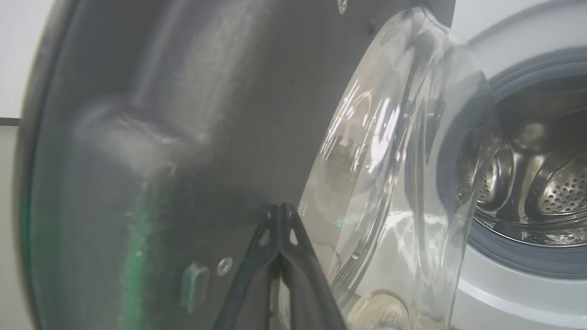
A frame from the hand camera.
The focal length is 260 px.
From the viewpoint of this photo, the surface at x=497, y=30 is 34 cm away.
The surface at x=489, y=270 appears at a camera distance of 45 cm.
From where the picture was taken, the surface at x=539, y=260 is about 40 cm away.
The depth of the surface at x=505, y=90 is 36 cm.
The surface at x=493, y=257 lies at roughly 44 cm from the camera.
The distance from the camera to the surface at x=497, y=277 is 45 cm.
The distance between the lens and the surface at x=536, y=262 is 40 cm.
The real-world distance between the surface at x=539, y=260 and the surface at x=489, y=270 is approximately 7 cm.
